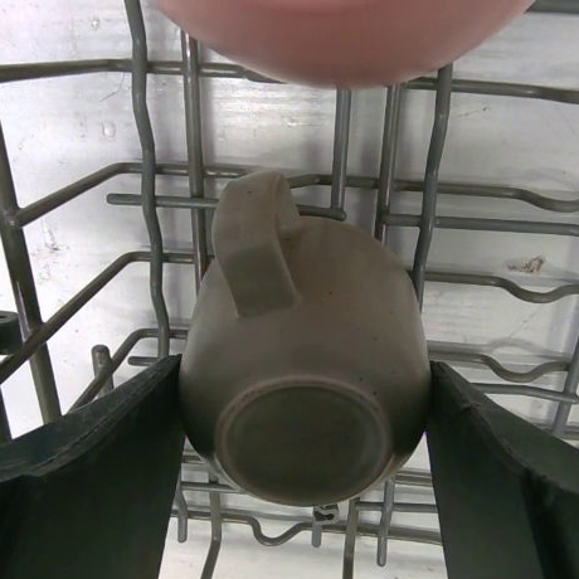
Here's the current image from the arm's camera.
I'd like to know the width of the grey-green cup.
Answer: Around 5.5 cm
Depth reading at the grey-green cup?
Answer: Around 10.9 cm
